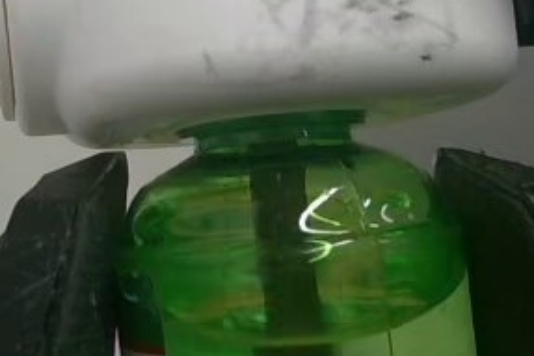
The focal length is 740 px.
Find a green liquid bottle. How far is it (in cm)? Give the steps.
Pixel: (300, 345)
Endpoints: (120, 326), (468, 291)
Span in pixels = √((468 - 120)² + (326 - 291)²) = 350 px
True span ≈ 3.8 cm
Distance = focal length · true span / span in pixels = 740 · 3.8 / 350 = 8.0 cm
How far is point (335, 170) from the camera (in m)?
0.076
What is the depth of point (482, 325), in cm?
8.2
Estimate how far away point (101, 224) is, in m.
0.078
